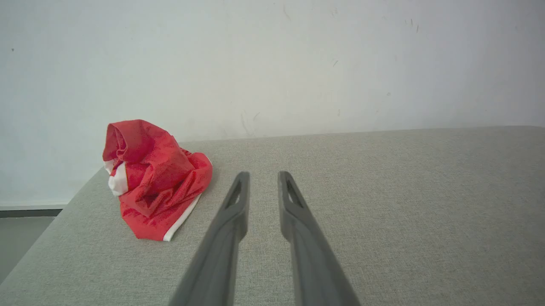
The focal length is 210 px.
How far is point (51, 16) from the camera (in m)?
0.413
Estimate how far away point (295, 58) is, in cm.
48.5
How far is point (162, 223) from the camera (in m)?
0.253
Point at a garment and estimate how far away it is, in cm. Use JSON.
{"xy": [153, 180], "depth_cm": 24.4}
